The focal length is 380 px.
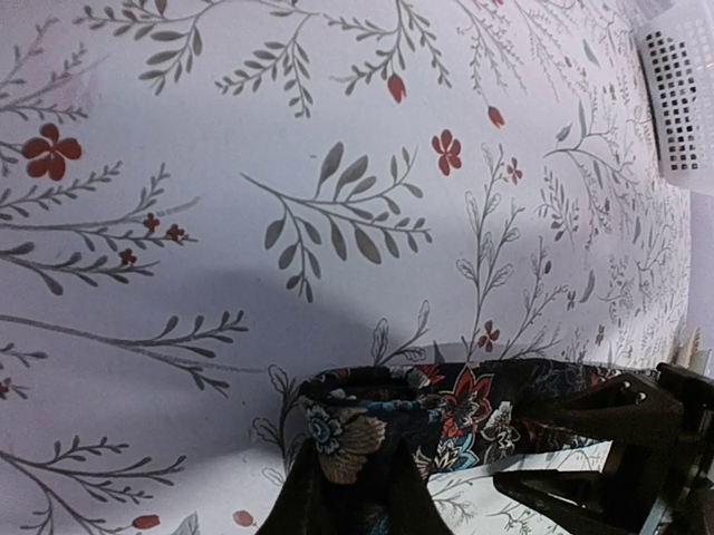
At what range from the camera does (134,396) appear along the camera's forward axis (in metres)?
0.082

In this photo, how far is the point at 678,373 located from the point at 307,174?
212 mm

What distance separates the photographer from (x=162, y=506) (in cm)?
8.5

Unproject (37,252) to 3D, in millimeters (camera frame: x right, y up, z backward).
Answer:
(-74, 2, -68)

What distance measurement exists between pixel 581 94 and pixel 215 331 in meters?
0.256

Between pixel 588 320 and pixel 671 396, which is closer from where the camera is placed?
pixel 671 396

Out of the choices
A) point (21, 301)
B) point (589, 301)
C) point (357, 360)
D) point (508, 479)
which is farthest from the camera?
point (589, 301)

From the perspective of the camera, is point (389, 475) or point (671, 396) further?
point (671, 396)

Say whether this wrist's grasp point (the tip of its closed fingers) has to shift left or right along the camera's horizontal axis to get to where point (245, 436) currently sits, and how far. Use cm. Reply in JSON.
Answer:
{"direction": "left", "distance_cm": 3.1}

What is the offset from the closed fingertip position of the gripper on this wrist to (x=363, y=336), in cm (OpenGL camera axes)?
(0.3, 2.8, -2.5)

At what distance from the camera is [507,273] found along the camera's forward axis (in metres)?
0.160

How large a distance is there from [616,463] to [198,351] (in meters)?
0.219

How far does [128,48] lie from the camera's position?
76mm

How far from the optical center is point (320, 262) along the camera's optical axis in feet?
0.360

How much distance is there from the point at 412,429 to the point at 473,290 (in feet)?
0.249

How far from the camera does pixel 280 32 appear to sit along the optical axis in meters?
0.098

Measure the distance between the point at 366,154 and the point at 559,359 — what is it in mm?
168

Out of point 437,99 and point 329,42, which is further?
point 437,99

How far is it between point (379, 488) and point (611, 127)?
30.2 cm

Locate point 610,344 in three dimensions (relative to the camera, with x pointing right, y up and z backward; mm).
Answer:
(204, -66, -250)

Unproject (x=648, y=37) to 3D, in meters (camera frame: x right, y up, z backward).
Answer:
(0.339, 0.259, -0.292)

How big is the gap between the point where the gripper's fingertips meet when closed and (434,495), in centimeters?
8.1

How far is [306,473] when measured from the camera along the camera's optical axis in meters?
0.070

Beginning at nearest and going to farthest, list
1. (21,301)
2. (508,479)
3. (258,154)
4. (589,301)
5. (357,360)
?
(21,301)
(258,154)
(357,360)
(508,479)
(589,301)

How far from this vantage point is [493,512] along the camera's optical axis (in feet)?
0.576

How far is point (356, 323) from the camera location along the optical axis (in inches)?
4.62

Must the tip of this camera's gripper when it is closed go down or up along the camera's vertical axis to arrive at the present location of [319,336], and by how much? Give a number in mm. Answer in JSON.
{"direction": "up", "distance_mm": 30}
